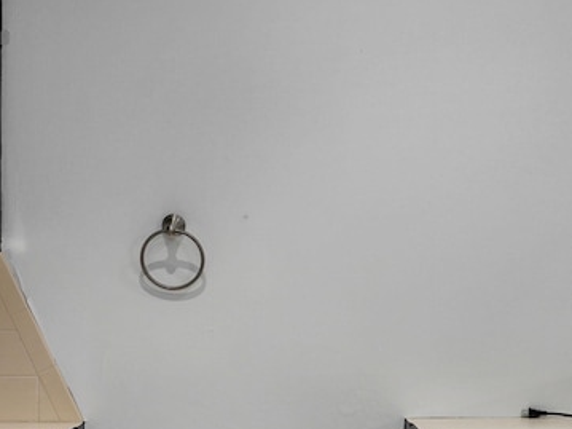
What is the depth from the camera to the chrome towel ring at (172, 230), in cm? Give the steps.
Edge pixels: (172, 213), (172, 293)
Actual size parallel to the image plane: about 20.7 cm
Apparent size = 293 - 213 = 80 px
Focal length: about 810 px
Depth = focal length * actual size / apparent size = 810 * 20.7 / 80 = 209.6 cm
